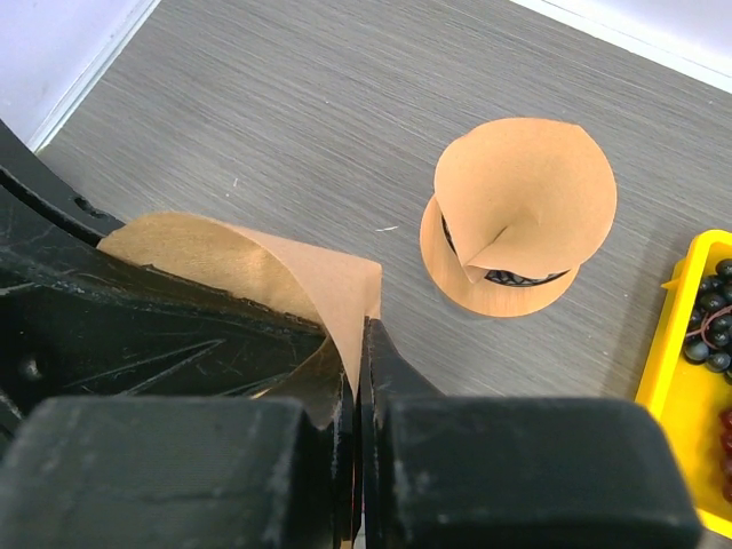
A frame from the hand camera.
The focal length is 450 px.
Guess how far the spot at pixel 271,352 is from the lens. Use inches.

Looks like 5.4in.

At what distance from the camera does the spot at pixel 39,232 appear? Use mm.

101mm or so.

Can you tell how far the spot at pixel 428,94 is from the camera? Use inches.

Roughly 20.7in.

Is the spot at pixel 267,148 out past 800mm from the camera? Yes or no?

no

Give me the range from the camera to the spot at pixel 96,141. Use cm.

Around 55.0cm.

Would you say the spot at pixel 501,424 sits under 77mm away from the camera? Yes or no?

yes

